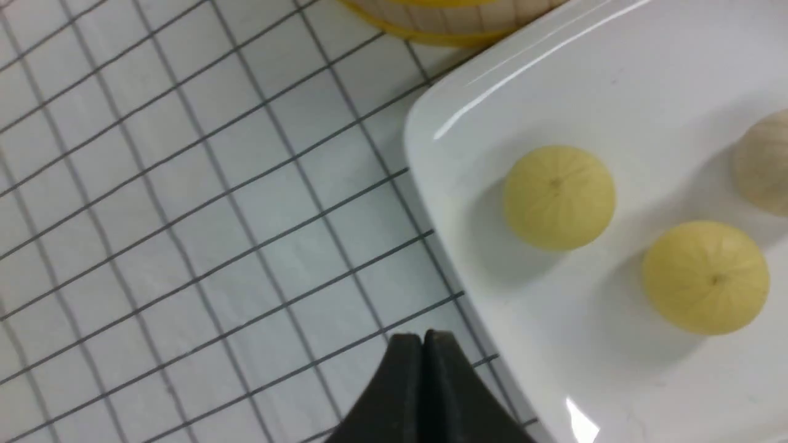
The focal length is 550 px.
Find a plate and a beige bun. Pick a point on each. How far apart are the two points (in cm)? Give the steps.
Plate: pixel (492, 93), depth ≈ 31.9 cm
Beige bun: pixel (765, 163), depth ≈ 25.6 cm
Difference across the image ≈ 12.4 cm
Depth difference = 31.9 - 25.6 = 6.3 cm
Straight-line distance = sqrt(difference across the image^2 + depth difference^2) = sqrt(12.4^2 + 6.3^2) = 13.9 cm
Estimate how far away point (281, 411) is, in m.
0.35
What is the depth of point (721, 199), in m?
0.29
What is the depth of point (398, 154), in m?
0.34
